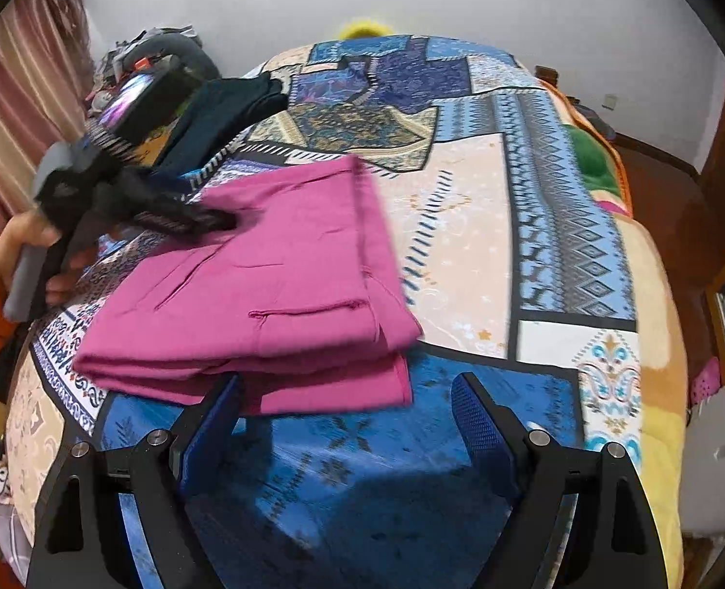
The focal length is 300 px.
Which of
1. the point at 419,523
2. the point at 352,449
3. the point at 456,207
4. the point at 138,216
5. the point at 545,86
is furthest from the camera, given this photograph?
the point at 545,86

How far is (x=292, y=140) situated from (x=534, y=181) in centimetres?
28.7

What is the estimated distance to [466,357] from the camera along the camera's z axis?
5.76 inches

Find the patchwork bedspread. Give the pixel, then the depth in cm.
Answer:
[477, 210], 21.8 cm

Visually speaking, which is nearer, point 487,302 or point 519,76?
point 487,302

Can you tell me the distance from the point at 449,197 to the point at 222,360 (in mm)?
224

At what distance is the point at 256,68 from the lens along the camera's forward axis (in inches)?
24.43

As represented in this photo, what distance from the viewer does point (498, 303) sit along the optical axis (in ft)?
0.53

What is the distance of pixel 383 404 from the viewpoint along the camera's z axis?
0.12 meters

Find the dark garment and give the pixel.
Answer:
(223, 108)

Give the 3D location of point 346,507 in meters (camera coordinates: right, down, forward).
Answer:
(-0.005, 0.079, 0.091)

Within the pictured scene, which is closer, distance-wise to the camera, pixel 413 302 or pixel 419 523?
pixel 419 523

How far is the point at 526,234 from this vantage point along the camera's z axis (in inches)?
7.19

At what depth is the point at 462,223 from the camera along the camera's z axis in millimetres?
212

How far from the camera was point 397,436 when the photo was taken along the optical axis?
0.371 ft

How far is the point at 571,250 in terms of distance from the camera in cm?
16.2

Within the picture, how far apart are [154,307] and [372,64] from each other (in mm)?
647

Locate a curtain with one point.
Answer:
[16,99]

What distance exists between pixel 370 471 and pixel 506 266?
143 mm

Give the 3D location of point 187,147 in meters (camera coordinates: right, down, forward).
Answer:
(-0.273, -0.236, 0.374)

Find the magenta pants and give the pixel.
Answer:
(268, 293)
